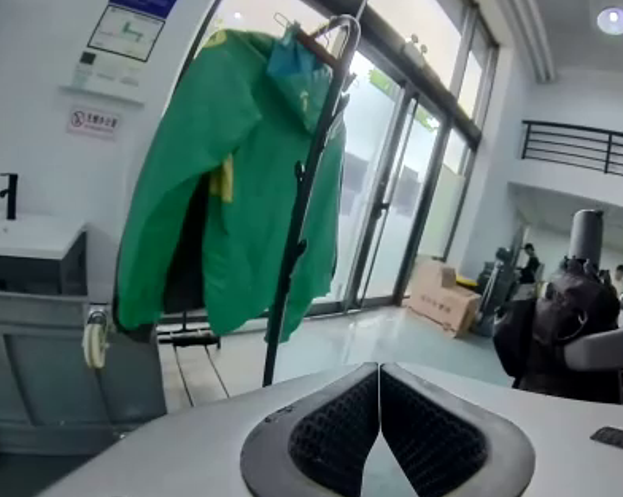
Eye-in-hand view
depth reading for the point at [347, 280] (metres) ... 2.33
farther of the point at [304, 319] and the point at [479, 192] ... point at [479, 192]
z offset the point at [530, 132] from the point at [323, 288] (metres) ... 2.21
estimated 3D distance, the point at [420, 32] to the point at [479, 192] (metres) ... 2.25
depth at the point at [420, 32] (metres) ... 1.80
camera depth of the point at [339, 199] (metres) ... 0.74
